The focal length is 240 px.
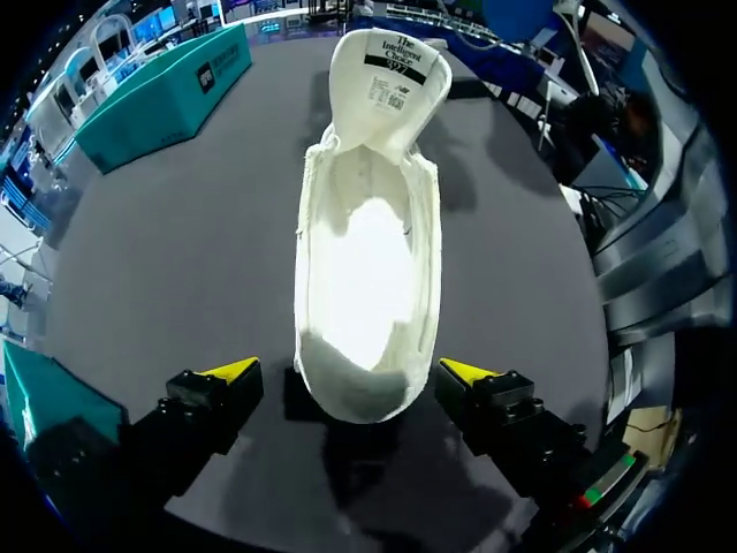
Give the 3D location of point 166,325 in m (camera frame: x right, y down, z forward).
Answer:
(-0.194, 0.049, 0.183)

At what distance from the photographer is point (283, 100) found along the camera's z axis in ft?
1.052

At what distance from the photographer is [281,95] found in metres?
0.330

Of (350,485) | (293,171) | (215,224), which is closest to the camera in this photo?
(350,485)

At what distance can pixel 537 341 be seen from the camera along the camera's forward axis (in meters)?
0.197

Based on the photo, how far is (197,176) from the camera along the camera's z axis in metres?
0.251

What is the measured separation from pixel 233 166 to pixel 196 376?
280 millimetres

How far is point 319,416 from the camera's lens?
169mm

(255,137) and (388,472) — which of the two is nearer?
(388,472)

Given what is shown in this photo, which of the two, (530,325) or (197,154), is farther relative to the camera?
(197,154)

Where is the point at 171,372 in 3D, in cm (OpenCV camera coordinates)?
(-18.2, 9.3, 16.7)

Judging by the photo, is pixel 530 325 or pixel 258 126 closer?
pixel 530 325

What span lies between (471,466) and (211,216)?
365mm

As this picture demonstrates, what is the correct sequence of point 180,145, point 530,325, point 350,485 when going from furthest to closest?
point 180,145, point 530,325, point 350,485

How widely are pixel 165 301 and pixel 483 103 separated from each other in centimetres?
62.8

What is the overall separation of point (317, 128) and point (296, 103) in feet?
0.318

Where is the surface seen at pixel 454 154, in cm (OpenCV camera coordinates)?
(12.7, -16.4, 28.4)

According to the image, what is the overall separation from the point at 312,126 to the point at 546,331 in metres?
0.389

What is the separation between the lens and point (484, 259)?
0.743 ft

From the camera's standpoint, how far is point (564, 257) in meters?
0.237

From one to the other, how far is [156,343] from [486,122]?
0.578m

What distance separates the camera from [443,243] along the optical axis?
0.230m

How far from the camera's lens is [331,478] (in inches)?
5.84
